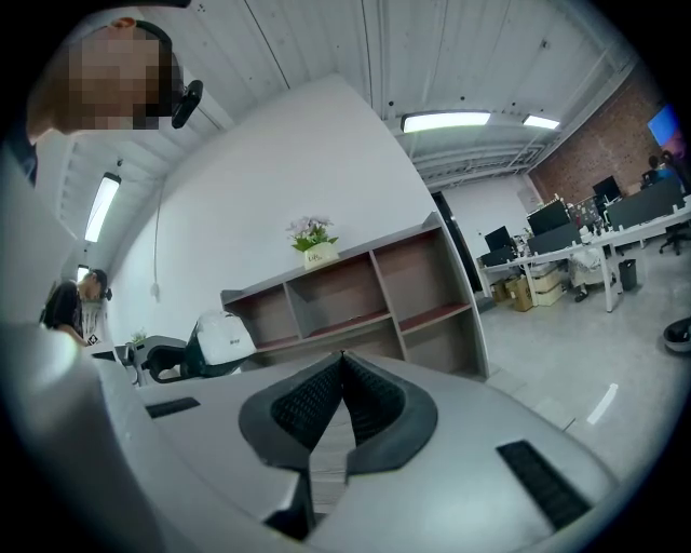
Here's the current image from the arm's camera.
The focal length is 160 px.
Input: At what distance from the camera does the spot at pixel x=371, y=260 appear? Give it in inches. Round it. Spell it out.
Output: Twenty inches
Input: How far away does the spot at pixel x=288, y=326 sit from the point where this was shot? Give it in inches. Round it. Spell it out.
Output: Twenty-five inches
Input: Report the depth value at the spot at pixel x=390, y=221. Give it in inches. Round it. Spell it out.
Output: Twenty-five inches
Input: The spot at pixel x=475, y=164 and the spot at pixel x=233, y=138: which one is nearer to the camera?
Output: The spot at pixel x=233, y=138
